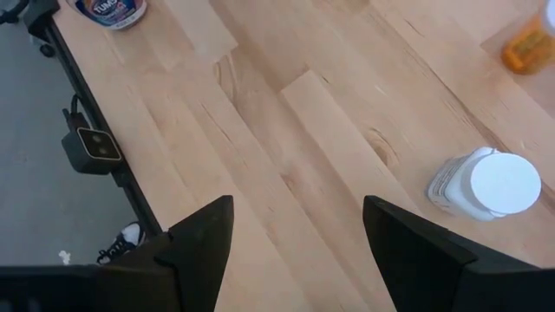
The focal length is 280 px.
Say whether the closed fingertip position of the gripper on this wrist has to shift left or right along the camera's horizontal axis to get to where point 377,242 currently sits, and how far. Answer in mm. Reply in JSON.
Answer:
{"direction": "right", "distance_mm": 24}

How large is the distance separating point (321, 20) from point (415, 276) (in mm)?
299

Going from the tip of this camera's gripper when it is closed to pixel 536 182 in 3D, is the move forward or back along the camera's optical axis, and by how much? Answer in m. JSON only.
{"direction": "forward", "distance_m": 0.065}

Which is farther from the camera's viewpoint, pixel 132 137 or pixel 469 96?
pixel 132 137

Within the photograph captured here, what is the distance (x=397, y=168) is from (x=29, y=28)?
0.543 meters

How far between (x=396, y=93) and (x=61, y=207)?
150.7cm

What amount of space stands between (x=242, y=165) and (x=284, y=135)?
5.7cm

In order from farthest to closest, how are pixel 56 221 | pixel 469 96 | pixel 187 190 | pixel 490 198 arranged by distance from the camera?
1. pixel 56 221
2. pixel 187 190
3. pixel 469 96
4. pixel 490 198

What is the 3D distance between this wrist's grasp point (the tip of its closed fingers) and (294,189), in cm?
18.6

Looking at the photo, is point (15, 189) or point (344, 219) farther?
point (15, 189)

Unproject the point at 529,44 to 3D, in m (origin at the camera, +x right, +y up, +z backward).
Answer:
(0.206, 0.091, -0.228)

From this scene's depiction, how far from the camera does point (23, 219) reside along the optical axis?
1320mm

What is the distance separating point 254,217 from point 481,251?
25.1 cm

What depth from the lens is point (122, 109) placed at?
36.2 centimetres

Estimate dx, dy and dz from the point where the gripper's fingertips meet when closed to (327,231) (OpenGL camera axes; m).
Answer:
(0.042, -0.056, -0.172)

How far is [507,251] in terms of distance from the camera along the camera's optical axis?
0.243m

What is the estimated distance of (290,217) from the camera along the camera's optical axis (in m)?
0.292

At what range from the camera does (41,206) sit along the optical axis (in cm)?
130.2

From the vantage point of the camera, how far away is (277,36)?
1.055ft

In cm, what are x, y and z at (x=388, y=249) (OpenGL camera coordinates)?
(3.6, -2.9, -8.9)

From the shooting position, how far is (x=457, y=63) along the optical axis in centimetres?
27.2

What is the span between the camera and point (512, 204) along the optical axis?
0.176m

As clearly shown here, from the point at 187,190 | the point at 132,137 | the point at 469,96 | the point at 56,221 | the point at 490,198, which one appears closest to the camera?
the point at 490,198

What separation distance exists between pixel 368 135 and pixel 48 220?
5.051 ft

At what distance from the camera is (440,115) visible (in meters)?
0.270

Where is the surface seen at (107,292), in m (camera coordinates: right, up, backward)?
(-0.023, -0.018, -0.038)
